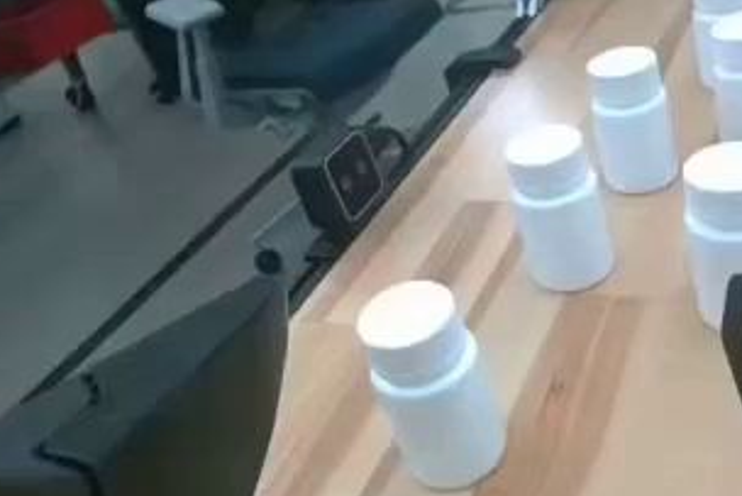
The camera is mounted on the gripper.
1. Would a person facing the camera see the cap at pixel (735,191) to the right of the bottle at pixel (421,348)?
No
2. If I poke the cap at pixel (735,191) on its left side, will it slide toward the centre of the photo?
No
